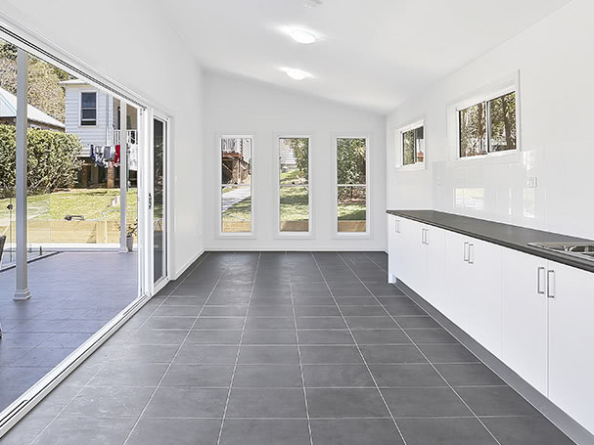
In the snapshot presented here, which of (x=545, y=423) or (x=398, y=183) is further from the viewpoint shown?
(x=398, y=183)

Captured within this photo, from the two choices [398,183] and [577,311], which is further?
[398,183]

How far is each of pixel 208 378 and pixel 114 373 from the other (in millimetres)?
639

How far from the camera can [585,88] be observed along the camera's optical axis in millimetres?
3424

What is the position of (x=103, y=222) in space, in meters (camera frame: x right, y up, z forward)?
(-3.88, 0.01, 10.68)

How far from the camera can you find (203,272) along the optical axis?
7557 millimetres

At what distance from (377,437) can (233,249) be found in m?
7.08

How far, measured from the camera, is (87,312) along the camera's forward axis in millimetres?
5293

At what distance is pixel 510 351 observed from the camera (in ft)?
11.1

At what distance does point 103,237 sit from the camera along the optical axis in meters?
10.7

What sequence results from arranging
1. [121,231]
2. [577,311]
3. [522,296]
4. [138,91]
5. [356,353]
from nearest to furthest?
[577,311] < [522,296] < [356,353] < [138,91] < [121,231]

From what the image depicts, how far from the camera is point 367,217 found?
32.3ft

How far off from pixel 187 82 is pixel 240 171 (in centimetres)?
230

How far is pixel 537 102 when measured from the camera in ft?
13.3

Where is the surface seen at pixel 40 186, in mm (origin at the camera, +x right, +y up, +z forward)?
(-5100, 728, 10520)

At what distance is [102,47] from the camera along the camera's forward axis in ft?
12.6

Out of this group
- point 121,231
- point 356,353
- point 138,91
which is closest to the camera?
point 356,353

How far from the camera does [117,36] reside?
4238 millimetres

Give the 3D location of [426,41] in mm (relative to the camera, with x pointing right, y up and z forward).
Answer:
(1186, 1678, 4957)

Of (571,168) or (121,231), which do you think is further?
(121,231)

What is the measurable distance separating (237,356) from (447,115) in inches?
144

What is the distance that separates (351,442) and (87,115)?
1257 centimetres

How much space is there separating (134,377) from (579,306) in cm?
263
